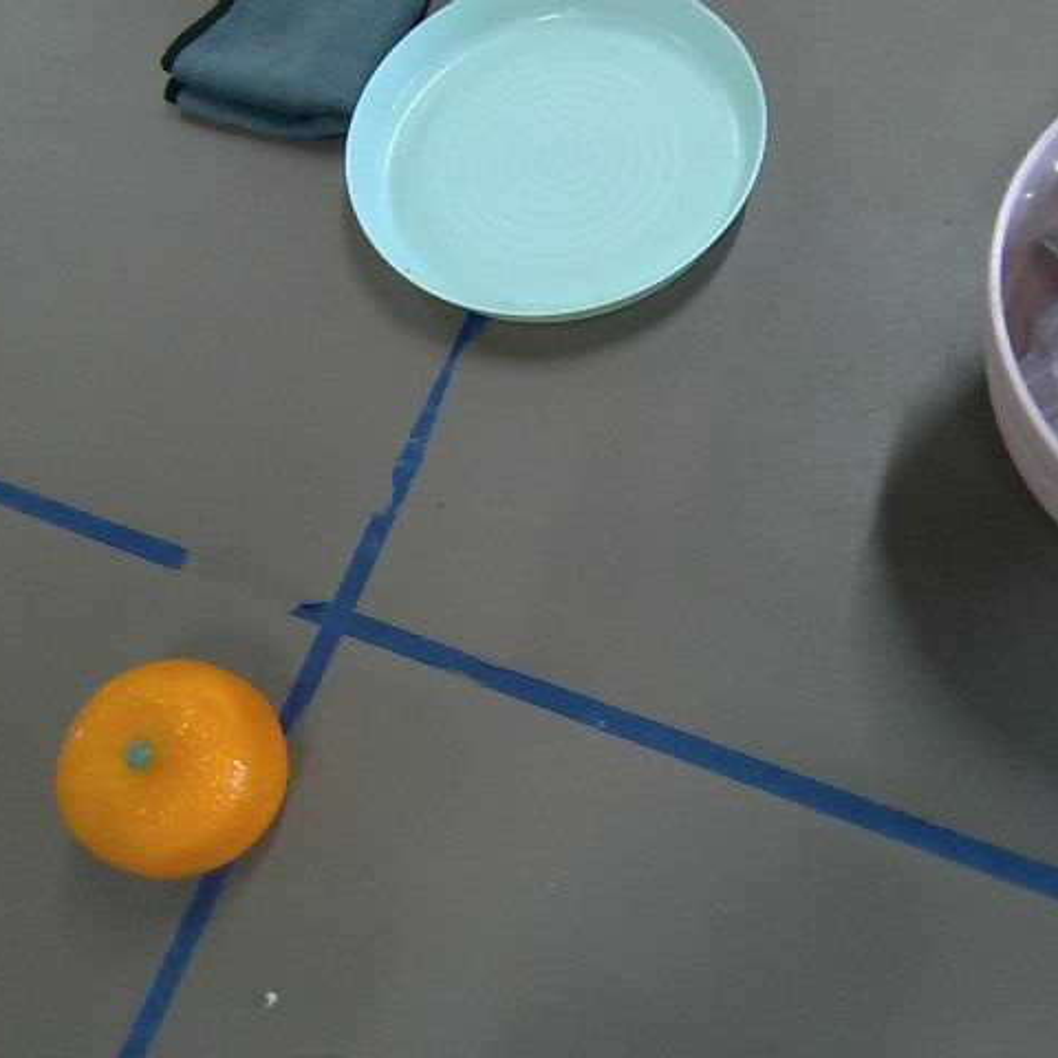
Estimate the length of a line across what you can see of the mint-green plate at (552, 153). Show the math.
Real size ≈ 18.3 cm
Edges: (347, 160), (761, 160)
Apparent size = 761 - 347 = 414 px
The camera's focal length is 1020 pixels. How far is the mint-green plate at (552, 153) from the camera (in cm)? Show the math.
Distance from the camera = focal length * real size / apparent size = 1020 * 18.3 / 414 = 45.1 cm
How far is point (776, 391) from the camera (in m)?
0.408
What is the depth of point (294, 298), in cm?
45.5
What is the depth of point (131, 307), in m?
0.465
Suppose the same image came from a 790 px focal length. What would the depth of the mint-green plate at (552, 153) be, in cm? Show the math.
Distance from the camera = focal length * real size / apparent size = 790 * 18.3 / 414 = 34.9 cm
